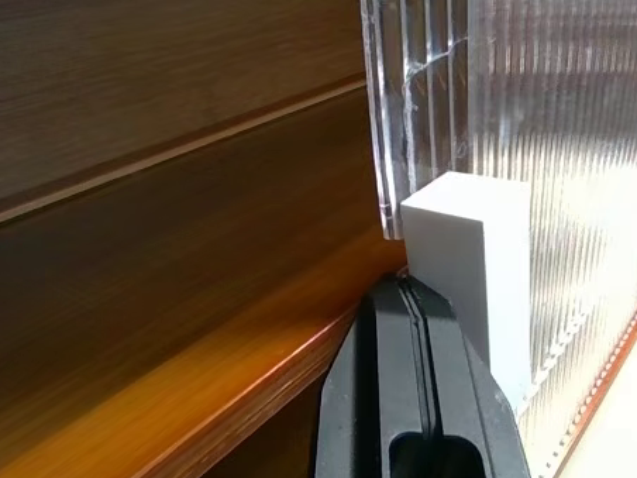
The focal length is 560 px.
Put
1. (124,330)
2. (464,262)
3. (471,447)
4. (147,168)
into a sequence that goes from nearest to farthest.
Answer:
(471,447), (464,262), (124,330), (147,168)

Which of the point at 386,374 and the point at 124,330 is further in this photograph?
the point at 124,330

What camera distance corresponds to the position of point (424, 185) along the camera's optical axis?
10.2 cm

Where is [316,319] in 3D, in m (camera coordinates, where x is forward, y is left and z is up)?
(0.108, 0.000, -0.016)

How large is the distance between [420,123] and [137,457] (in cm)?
7.9

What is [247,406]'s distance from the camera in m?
0.10

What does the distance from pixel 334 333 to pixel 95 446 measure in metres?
0.05

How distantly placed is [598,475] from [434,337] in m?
0.24

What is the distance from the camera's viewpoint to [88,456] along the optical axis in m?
0.10

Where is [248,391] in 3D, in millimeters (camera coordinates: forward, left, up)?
(104, 13, -28)

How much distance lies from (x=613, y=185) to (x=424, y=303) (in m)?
0.13

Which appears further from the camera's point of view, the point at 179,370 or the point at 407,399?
the point at 179,370

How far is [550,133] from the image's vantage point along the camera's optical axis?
0.14m

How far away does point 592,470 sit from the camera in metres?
0.27

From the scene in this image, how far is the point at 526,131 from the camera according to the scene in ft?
0.40

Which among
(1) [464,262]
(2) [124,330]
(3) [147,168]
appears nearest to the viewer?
(1) [464,262]

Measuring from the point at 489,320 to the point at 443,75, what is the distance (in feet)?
0.14

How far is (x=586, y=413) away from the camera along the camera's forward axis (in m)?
0.27

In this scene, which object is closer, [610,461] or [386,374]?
[386,374]

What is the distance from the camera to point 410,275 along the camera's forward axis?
102mm

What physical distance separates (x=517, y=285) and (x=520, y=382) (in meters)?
0.02

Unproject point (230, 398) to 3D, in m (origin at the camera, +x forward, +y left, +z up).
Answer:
(0.105, 0.016, -0.030)

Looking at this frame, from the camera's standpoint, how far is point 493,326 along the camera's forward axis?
97 mm
